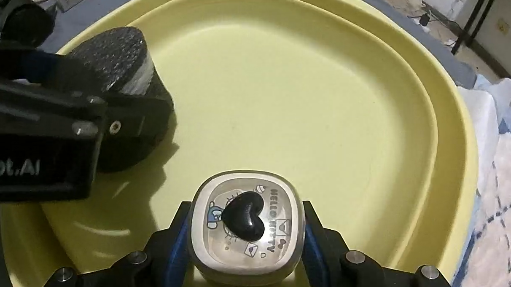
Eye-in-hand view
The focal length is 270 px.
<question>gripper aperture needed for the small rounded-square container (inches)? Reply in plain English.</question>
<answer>Somewhere near 1.7 in.</answer>
